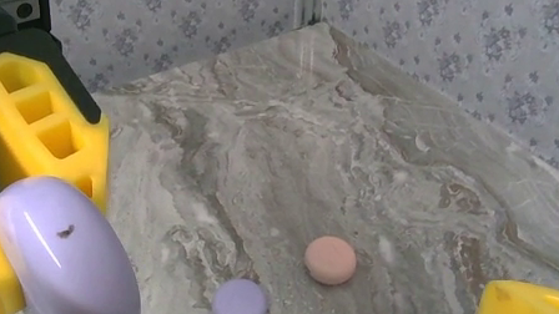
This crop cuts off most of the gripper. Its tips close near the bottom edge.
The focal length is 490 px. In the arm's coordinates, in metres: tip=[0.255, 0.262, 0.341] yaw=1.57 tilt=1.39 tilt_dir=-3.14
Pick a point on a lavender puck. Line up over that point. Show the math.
Lavender puck: pixel (240, 304)
Where the gripper would land: below the image
Gap right in the image ~ -0.001 m
Gap up in the image ~ 0.198 m
Image right, in the arm's axes = (cos(yaw), sin(yaw)) = (cos(1.57), sin(1.57)) = (0.001, 1.000)
Image up, in the arm's axes = (-sin(yaw), cos(yaw)) = (-1.000, 0.001)
Move = gap right * image right + gap up * image up = -0.001 * (0.001, 1.000) + 0.198 * (-1.000, 0.001) = (-0.198, -0.001) m
New position = tip + move = (0.255, 0.262) + (-0.198, -0.001) = (0.057, 0.261) m
Length of the move = sqrt((-0.198)**2 + (-0.001)**2) = 0.198 m
Lined up to begin with (within 0.02 m)? 0.198 >= 0.02, so no
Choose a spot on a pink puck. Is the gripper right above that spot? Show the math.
Pink puck: pixel (331, 259)
Where the gripper would land: below the image
Gap right in the image ~ 0.086 m
Gap up in the image ~ 0.244 m
Image right, in the arm's axes = (cos(yaw), sin(yaw)) = (cos(1.57), sin(1.57)) = (0.001, 1.000)
Image up, in the arm's axes = (-sin(yaw), cos(yaw)) = (-1.000, 0.001)
Move = gap right * image right + gap up * image up = 0.086 * (0.001, 1.000) + 0.244 * (-1.000, 0.001) = (-0.244, 0.086) m
New position = tip + move = (0.255, 0.262) + (-0.244, 0.086) = (0.011, 0.348) m
Length of the move = sqrt((-0.244)**2 + 0.086**2) = 0.259 m
Lined up (within 0.02 m)? 0.259 >= 0.02, so no
